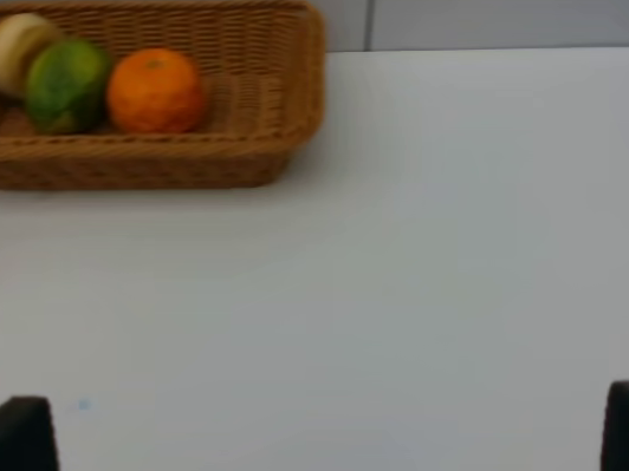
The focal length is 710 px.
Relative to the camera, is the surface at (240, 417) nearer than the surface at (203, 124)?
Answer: yes
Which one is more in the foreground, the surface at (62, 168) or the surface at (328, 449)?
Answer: the surface at (328, 449)
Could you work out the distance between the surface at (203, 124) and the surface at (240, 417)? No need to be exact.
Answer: around 27 centimeters
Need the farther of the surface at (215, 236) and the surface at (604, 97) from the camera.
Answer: the surface at (604, 97)
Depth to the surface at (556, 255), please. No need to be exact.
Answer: around 50 centimeters
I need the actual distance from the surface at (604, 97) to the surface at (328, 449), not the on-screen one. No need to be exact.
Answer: around 40 centimeters
